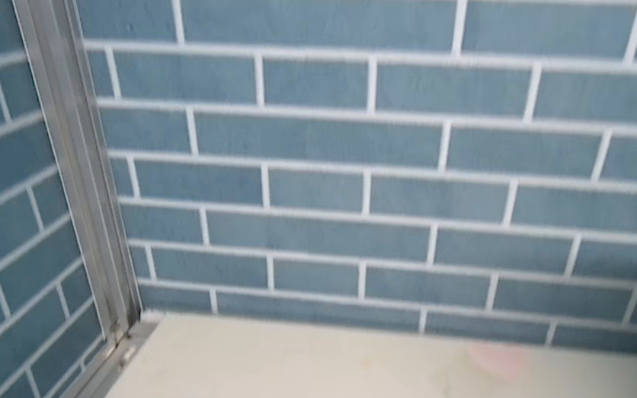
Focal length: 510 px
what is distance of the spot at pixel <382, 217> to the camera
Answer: 47.0 centimetres.
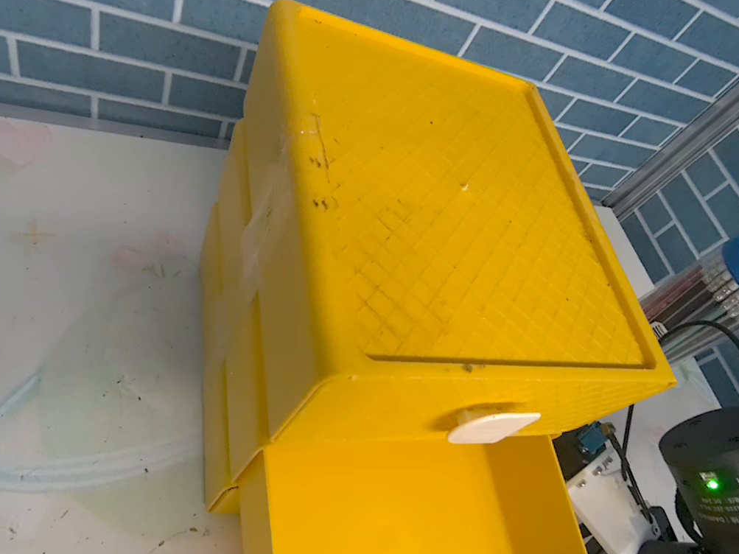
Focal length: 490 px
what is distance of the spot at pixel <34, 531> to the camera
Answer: 27.8 centimetres.
